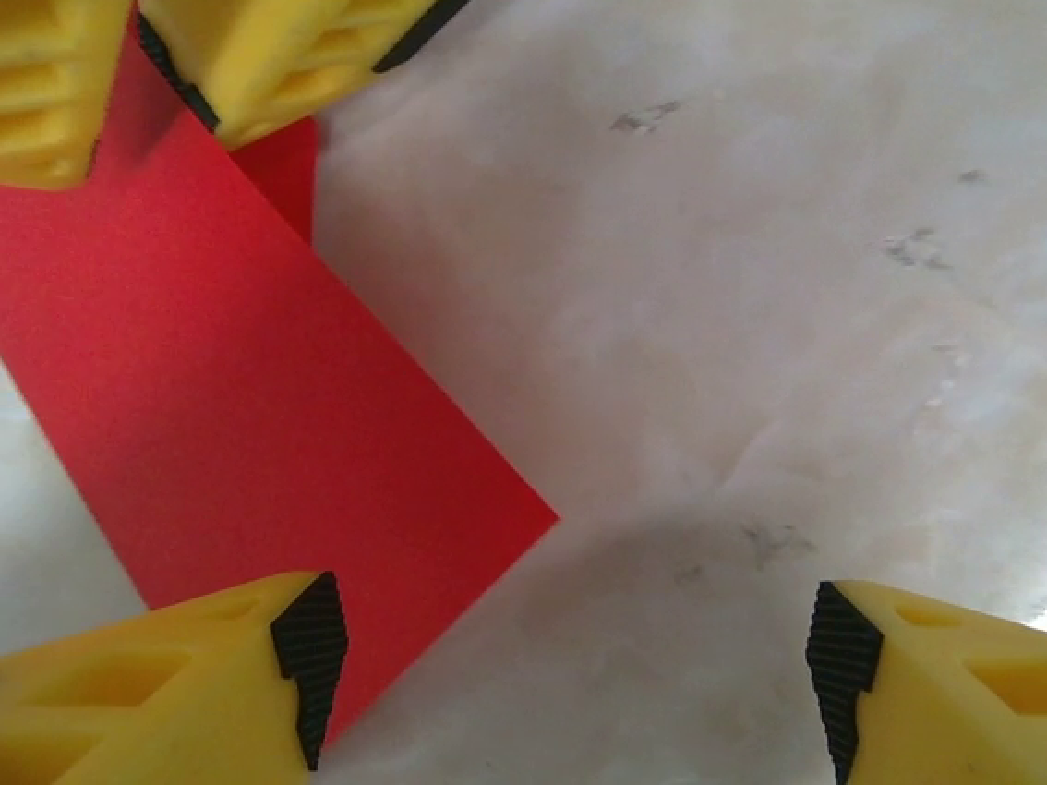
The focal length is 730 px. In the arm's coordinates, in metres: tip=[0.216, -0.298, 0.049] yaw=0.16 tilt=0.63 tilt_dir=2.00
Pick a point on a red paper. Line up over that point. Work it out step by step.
Red paper: pixel (244, 433)
Spot straight below the gripper: (617, 569)
Gap right in the picture ≈ -0.060 m
Gap up in the picture ≈ 0.024 m
Picture right, in the arm's axes = (cos(yaw), sin(yaw)) = (cos(0.16), sin(0.16)) = (0.987, 0.159)
Picture up, in the arm's axes = (-sin(yaw), cos(yaw)) = (-0.159, 0.987)
Move = gap right · picture right + gap up · picture up = -0.060 · (0.987, 0.159) + 0.024 · (-0.159, 0.987) = (-0.063, 0.014) m
Goal = tip + move = (0.216, -0.298) + (-0.063, 0.014) = (0.153, -0.284) m
Distance to move = √((-0.063)² + 0.014²) = 0.065 m
Lined up before moving (within 0.02 m)? 0.065 ≥ 0.02, so no
